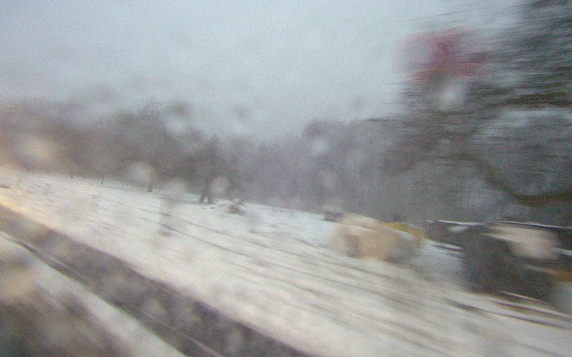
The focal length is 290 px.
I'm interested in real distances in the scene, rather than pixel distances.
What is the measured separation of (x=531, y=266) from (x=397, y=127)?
406 centimetres

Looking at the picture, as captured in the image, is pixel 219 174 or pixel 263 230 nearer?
pixel 263 230

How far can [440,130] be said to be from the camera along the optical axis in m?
2.24

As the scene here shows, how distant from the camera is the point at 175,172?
22.9m

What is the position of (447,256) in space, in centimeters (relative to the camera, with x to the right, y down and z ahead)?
(660, 278, 1213)

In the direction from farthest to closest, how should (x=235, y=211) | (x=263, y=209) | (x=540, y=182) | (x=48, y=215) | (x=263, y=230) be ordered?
(x=263, y=209), (x=235, y=211), (x=263, y=230), (x=540, y=182), (x=48, y=215)

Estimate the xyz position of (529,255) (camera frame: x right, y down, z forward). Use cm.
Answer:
(450, 124, 546)

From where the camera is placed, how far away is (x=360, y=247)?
26.3ft

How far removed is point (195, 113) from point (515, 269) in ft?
21.5

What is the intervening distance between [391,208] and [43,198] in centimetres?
986

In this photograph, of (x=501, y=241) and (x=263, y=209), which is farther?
(x=263, y=209)

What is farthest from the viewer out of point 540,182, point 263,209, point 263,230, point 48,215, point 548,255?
point 263,209

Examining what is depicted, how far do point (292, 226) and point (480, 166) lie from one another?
358 inches

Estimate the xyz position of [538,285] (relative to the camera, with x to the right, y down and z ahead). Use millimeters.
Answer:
(4465, 1698, 5229)

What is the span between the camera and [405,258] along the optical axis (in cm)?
951

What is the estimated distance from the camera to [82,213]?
21.9ft

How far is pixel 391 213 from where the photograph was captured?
27.8 ft

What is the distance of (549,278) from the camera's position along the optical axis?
5218 millimetres

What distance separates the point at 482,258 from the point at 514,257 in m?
0.58

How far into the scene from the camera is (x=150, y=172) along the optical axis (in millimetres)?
29325

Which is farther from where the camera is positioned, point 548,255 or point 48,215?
point 48,215

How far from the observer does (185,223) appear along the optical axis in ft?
29.1

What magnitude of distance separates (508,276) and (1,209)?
1078 cm
